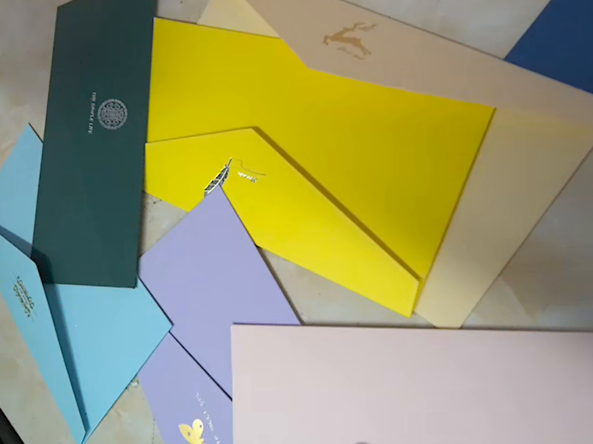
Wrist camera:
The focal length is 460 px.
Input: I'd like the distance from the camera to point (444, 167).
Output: That's 23.4 cm.
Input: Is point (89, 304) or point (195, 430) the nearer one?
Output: It looks like point (195, 430) is nearer.
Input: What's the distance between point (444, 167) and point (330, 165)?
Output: About 5.4 cm apart.
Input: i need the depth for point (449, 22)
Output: Its depth is about 24.4 cm.
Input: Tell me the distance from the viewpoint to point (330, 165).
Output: Looks like 25.2 cm.
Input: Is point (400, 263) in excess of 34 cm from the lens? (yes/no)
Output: no
